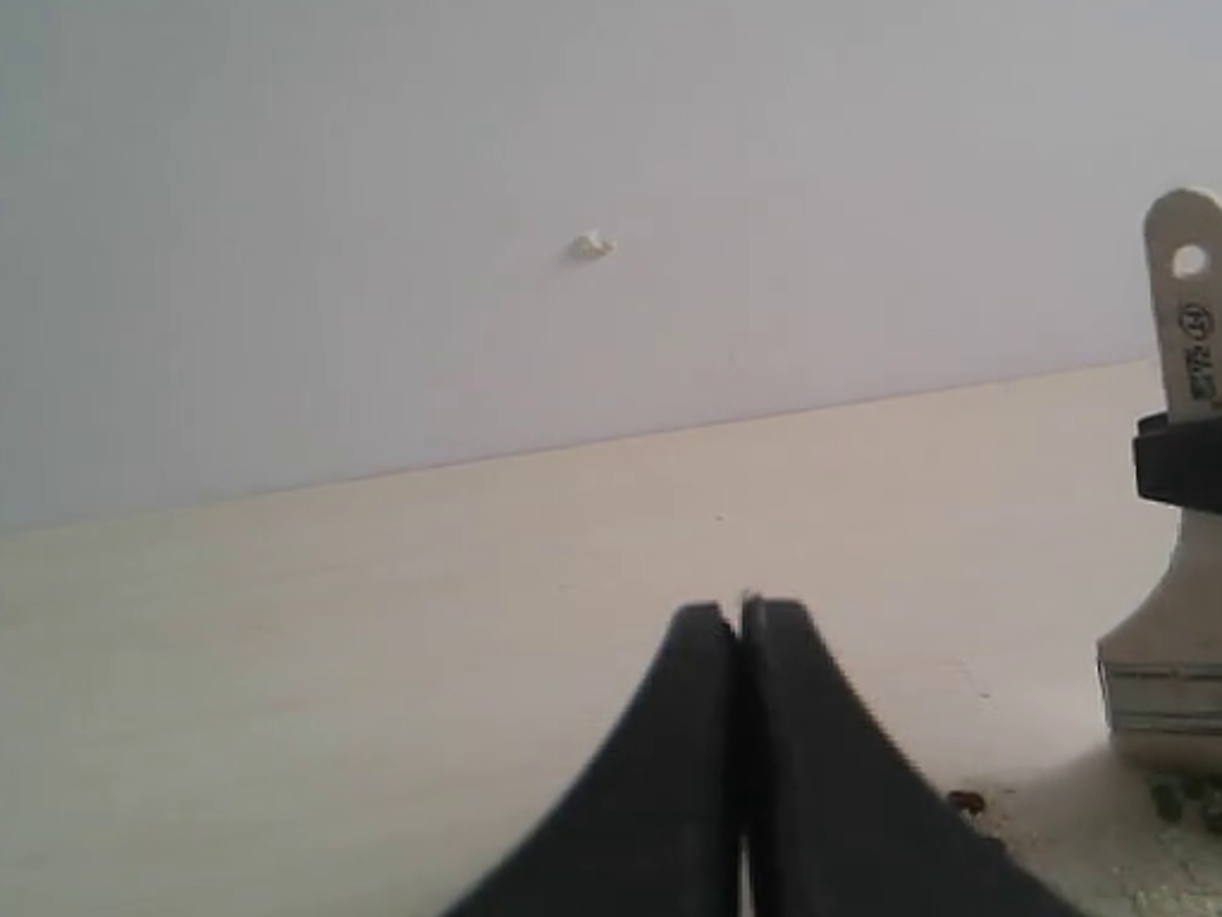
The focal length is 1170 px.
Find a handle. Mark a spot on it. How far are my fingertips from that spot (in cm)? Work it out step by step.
Where the fingertips would meet: at (742, 687), depth: about 12.0 cm
Handle: at (1204, 333), depth: about 33.9 cm
Forward = object depth - fingertip depth = 33.9 - 12.0 = 21.9 cm
Right of the fingertips: about 13.6 cm
Down from the fingertips: about -4.4 cm
Straight-line distance = sqrt(forward^2 + right^2 + down^2) = sqrt(21.9^2 + 13.6^2 + (-4.4)^2) = 26.2 cm
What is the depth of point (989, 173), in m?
0.742
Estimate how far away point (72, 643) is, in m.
0.545
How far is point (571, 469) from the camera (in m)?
0.698
